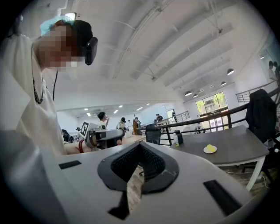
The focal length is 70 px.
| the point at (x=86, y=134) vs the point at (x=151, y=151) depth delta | 12.9 centimeters |
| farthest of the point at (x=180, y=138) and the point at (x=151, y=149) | The point at (x=180, y=138) |
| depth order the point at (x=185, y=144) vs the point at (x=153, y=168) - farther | The point at (x=185, y=144) |
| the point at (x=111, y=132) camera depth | 20.5 centimeters |
